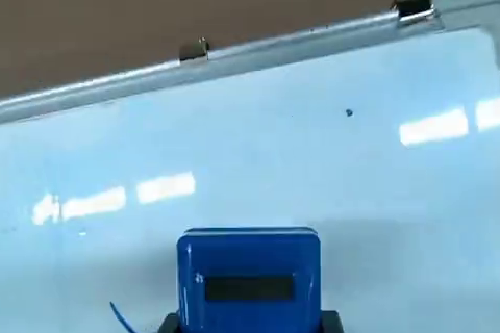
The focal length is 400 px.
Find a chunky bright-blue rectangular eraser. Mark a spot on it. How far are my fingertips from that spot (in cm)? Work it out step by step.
Where the fingertips would meet: pixel (255, 326), depth ~ 15.6 cm
Chunky bright-blue rectangular eraser: pixel (249, 281), depth ~ 13.6 cm
Ahead = object depth - fingertip depth = 13.6 - 15.6 = -2.0 cm
Right of the fingertips ~ -0.1 cm
Down from the fingertips ~ -2.2 cm
Total distance = sqrt(ahead**2 + right**2 + down**2) = sqrt((-2.0)**2 + (-0.1)**2 + (-2.2)**2) = 3.0 cm
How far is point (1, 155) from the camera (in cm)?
25.2
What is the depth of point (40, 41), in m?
0.259
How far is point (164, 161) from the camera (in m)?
0.232
